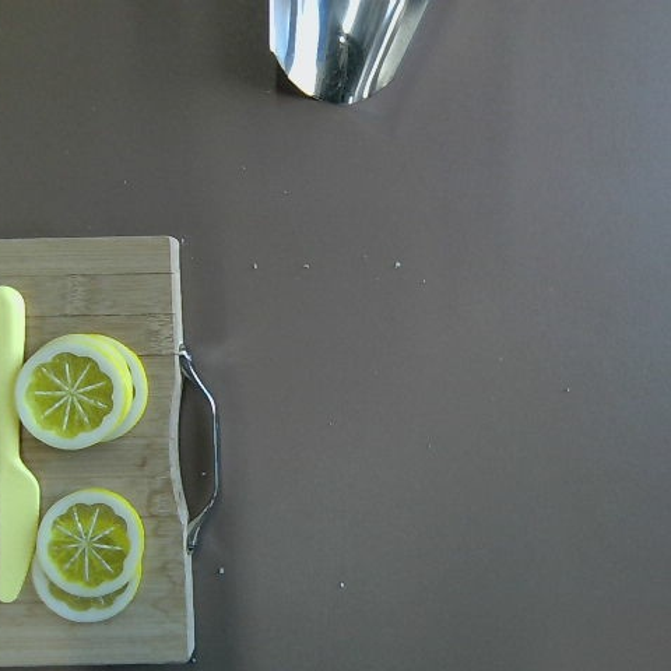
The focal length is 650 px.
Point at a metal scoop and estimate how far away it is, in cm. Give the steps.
Location: (338, 49)
Opposite edges: (271, 51), (406, 51)
Size in the image = 406 - 271 = 135 px
Actual size ≈ 7.2 cm
Depth = focal length · actual size / size in the image = 650 · 7.2 / 135 = 34.7 cm
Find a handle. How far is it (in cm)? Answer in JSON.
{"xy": [186, 362], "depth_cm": 36.3}
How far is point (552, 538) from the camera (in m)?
0.378
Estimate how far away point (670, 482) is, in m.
0.378
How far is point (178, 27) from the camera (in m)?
0.362
